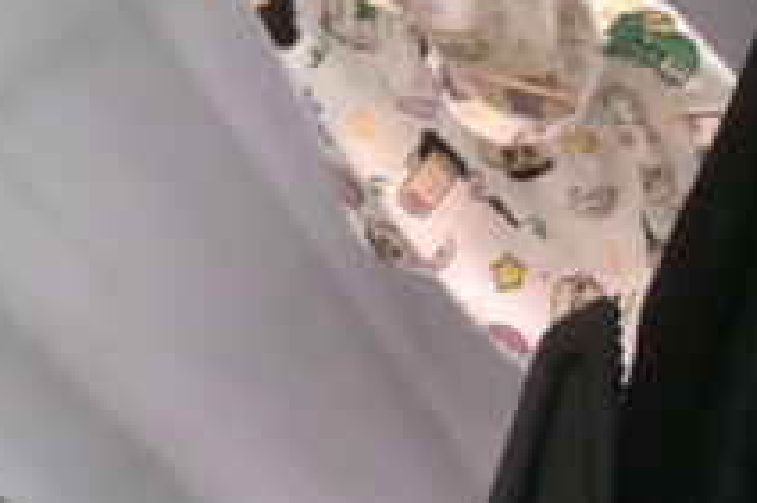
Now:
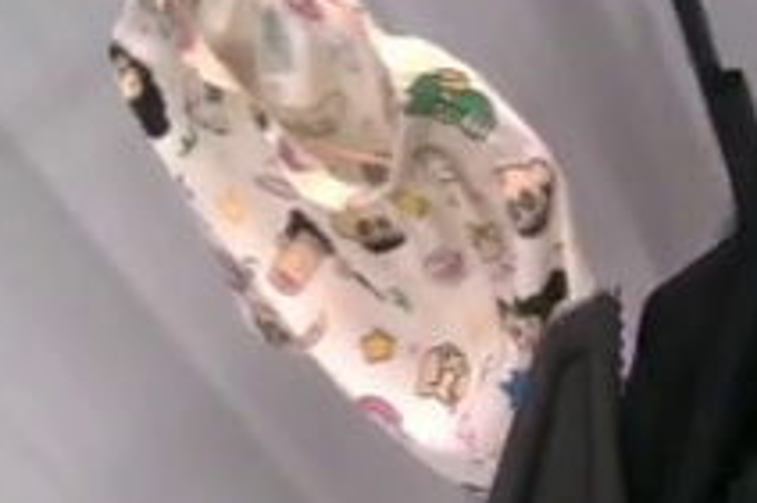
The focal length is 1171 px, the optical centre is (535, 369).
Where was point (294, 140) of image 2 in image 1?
[451, 65]
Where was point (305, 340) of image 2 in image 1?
[430, 263]
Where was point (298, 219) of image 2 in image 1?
[431, 139]
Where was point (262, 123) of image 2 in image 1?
[423, 46]
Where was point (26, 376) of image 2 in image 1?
[146, 250]
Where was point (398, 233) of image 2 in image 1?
[545, 163]
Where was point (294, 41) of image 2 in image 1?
out of view
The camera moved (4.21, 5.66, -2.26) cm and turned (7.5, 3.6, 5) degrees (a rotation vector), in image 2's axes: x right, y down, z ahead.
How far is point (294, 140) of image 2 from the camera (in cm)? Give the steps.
Match in image 1: (451, 65)
Lens distortion: small
Corrected for the turn = (451, 65) rotated by (-7.5, -3.6, -5) degrees = (360, 234)
Parallax in y = 234 − 140 = 94 px
Pixels from centre = 234 − 369 = -135 px
Depth = (focal length × move down − pixels from centre × move ahead) / parallax = (1171 × 5.66 − (-135) × (-2.26)) / 94 = (6627.86 − 305.1) / 94 = 6322.76 / 94 = 67.3 cm
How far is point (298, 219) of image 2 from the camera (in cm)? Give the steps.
Match in image 1: (431, 139)
Lens distortion: small
Corrected for the turn = (431, 139) rotated by (-7.5, -3.6, -5) degrees = (346, 307)
Parallax in y = 307 − 219 = 88 px
Pixels from centre = 307 − 369 = -62 px
Depth = (focal length × move down − pixels from centre × move ahead) / parallax = (1171 × 5.66 − (-62) × (-2.26)) / 88 = (6627.86 − 140.12) / 88 = 6487.74 / 88 = 73.7 cm
